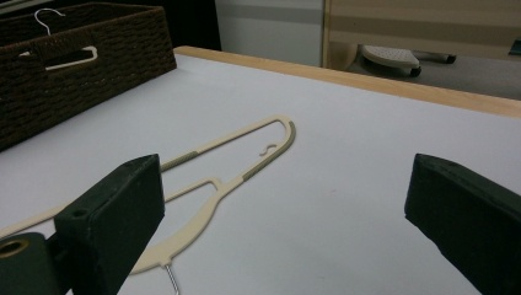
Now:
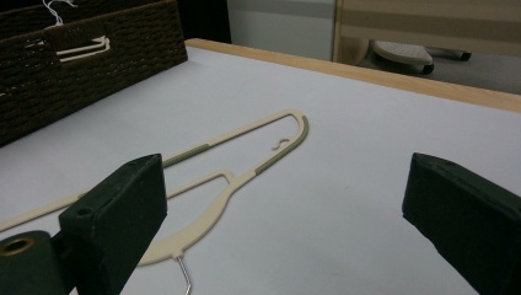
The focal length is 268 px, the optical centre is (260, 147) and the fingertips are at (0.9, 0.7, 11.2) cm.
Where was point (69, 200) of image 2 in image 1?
[60, 209]
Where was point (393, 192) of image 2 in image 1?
[387, 195]
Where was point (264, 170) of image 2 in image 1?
[252, 175]
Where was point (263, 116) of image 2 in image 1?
[251, 122]
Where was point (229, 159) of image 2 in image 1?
[217, 165]
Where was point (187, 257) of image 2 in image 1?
[175, 264]
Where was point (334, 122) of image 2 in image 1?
[321, 127]
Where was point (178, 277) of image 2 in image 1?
[166, 284]
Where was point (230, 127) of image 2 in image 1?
[218, 134]
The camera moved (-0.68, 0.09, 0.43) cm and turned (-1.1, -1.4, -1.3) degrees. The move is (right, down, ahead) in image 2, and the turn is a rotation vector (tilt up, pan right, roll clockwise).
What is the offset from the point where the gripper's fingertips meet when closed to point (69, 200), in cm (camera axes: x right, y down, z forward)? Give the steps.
Match in image 1: (60, 209)
Lens distortion: small
Corrected for the turn = (60, 209) rotated by (1.1, 1.4, 1.3) degrees = (70, 198)
Shift in y = 198 − 200 = -2 px, too small to triangulate
Estimated depth ≈ 27.6 cm
Right of the camera ≈ -19.8 cm
Down from the camera ≈ 5.6 cm
From the fingertips = (right, down, depth) − fingertips = (-19.8, 5.6, 27.6) − (0.9, 0.7, 11.2) = (-20.7, 4.9, 16.4) cm
Would the fingertips close on that exact spot? no
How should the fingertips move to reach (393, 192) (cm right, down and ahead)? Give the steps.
Match in image 1: (387, 195)
Lens distortion: small
Corrected for the turn = (387, 195) rotated by (1.1, 1.4, 1.3) degrees = (394, 193)
Shift in x = 394 − 393 = 1 px, too small to triangulate
Estimated depth ≈ 25.1 cm
Right of the camera ≈ 12.6 cm
Down from the camera ≈ 4.3 cm
From the fingertips = (right, down, depth) − fingertips = (12.6, 4.3, 25.1) − (0.9, 0.7, 11.2) = (11.7, 3.6, 13.9) cm
Would the fingertips close on that exact spot? no
